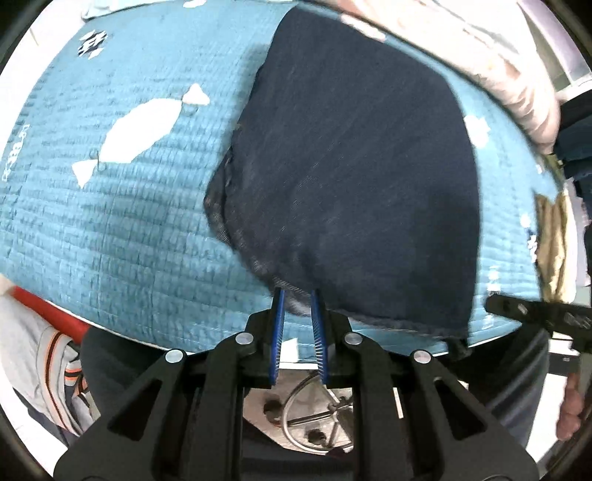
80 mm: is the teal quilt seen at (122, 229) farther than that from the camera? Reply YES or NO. YES.
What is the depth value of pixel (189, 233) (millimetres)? 163 mm.
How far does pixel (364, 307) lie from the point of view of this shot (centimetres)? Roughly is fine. 17 cm.
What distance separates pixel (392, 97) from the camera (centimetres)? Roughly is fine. 21 cm.
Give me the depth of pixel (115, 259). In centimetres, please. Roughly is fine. 15 cm.
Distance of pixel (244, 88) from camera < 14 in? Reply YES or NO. YES.
